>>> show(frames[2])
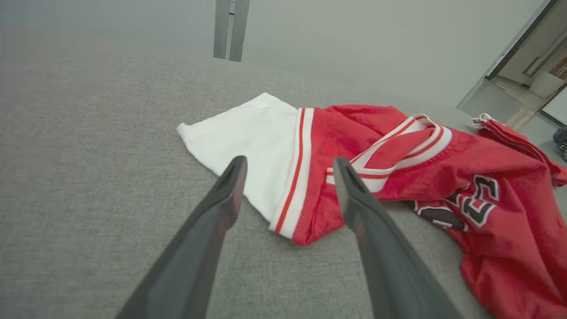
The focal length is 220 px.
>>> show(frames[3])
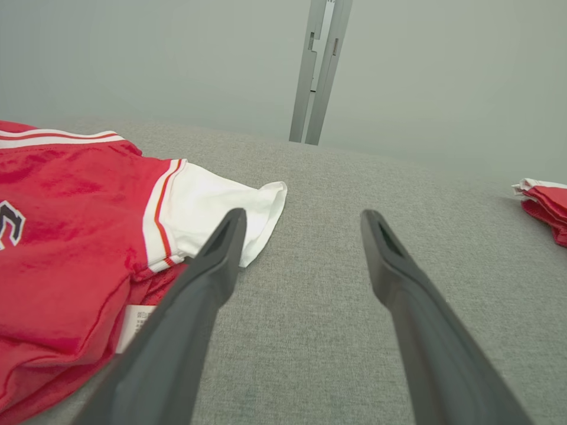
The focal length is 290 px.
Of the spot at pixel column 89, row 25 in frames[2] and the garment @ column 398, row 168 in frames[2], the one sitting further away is the spot at pixel column 89, row 25 in frames[2].
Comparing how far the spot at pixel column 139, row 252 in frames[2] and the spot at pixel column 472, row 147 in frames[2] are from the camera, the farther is the spot at pixel column 472, row 147 in frames[2].
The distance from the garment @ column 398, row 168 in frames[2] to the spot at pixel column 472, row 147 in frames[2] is 0.070m.
